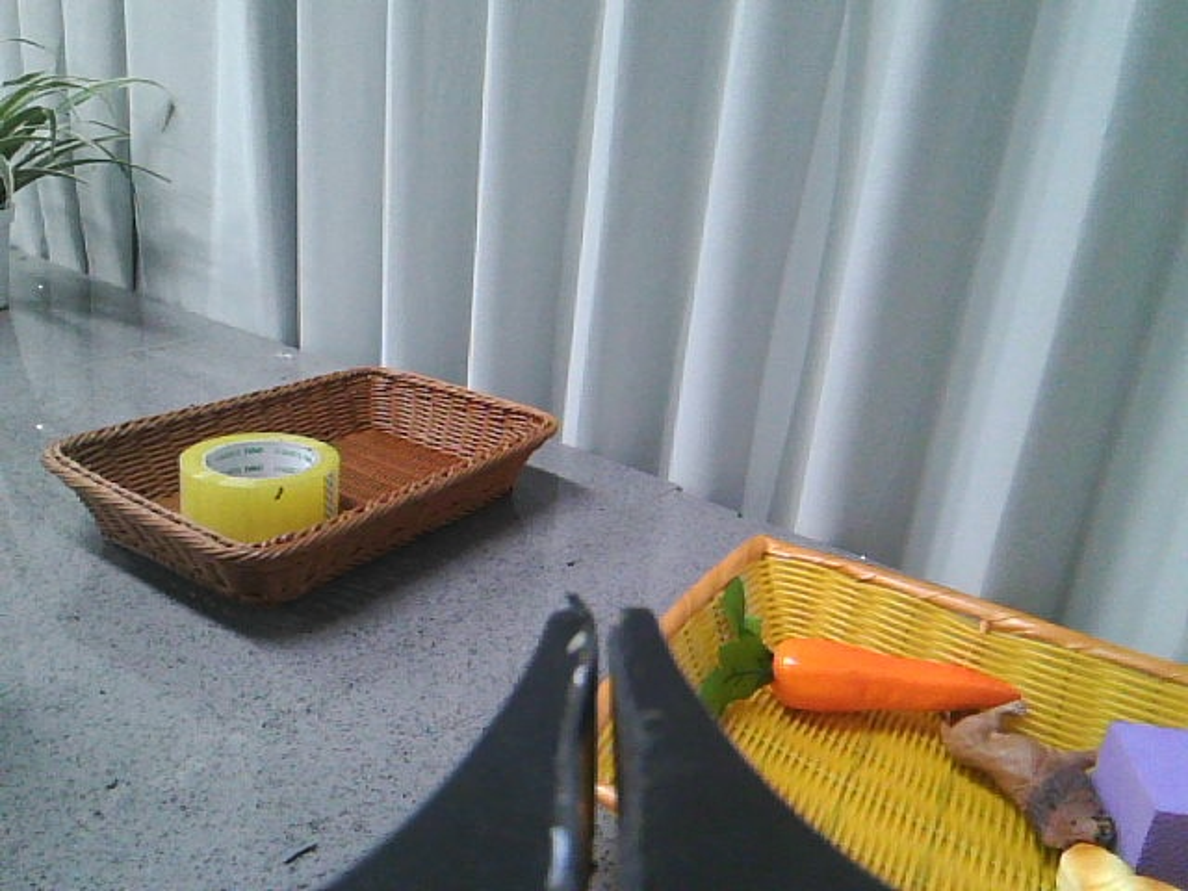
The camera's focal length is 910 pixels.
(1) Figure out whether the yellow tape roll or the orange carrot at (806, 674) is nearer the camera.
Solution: The orange carrot
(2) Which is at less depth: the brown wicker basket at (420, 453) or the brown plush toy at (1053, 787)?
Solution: The brown plush toy
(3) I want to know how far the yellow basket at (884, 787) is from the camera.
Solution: ~48.5cm
